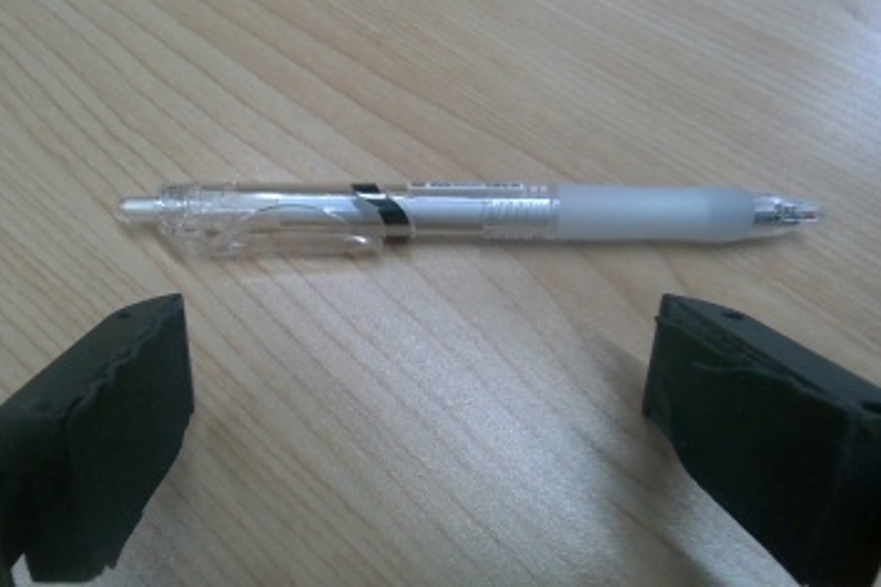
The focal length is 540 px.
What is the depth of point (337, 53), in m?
0.152
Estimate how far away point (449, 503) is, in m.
0.096
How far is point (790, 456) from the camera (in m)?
0.063
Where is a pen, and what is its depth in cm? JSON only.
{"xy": [217, 220], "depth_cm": 11.7}
